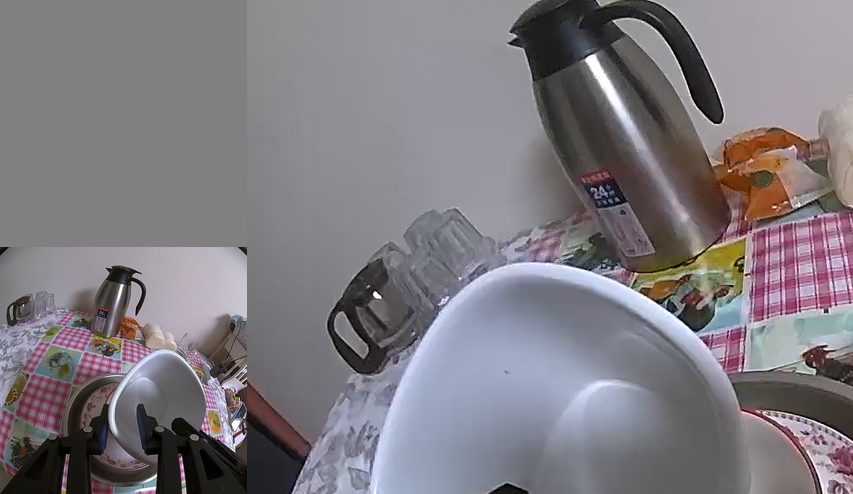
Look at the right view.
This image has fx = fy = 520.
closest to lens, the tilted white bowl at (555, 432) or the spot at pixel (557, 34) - The tilted white bowl at (555, 432)
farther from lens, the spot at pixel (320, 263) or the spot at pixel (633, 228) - The spot at pixel (320, 263)
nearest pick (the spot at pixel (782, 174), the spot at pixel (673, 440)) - The spot at pixel (673, 440)
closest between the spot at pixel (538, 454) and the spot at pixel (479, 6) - The spot at pixel (538, 454)
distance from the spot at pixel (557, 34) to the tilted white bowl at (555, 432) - 13.9 inches
